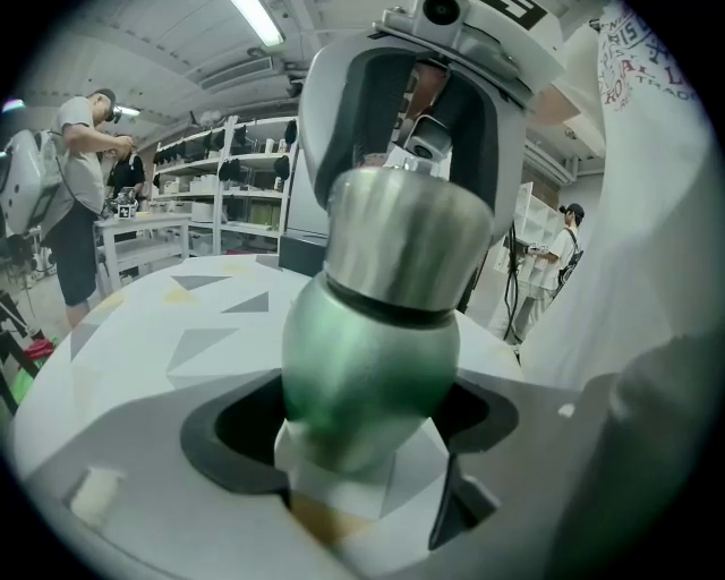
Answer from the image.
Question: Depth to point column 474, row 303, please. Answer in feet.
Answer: Approximately 7.3 ft

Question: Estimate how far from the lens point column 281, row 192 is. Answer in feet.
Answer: Approximately 5.4 ft

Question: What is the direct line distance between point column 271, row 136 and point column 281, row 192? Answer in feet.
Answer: Approximately 3.0 ft

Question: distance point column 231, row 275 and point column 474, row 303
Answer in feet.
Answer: Approximately 9.1 ft

